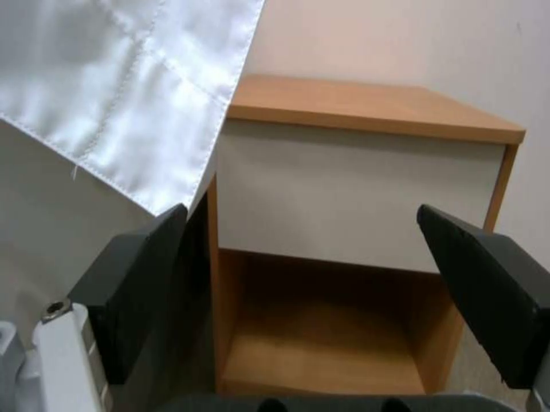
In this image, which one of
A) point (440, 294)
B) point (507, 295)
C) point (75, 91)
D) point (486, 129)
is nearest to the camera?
point (507, 295)

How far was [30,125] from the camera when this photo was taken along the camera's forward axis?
9.4 centimetres

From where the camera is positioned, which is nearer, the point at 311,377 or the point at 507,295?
the point at 507,295

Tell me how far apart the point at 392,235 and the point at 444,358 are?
20.9 cm

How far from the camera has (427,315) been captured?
518 mm

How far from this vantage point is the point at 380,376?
1.810 ft

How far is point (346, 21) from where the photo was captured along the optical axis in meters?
0.610

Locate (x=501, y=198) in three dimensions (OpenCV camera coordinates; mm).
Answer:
(289, -6, 356)

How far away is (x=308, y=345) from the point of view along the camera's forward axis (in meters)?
0.595

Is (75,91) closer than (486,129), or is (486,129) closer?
(75,91)

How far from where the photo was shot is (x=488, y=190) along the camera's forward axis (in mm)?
352

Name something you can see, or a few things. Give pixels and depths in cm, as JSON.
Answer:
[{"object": "table", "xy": [356, 171], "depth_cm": 35.9}]

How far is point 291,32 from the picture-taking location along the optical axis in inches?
24.66

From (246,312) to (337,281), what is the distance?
0.251 metres

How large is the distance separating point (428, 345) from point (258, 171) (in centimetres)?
39.9

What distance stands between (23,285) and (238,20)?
153mm

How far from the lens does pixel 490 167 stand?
342mm

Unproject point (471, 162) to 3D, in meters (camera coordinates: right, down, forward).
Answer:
(0.241, -0.039, 0.341)
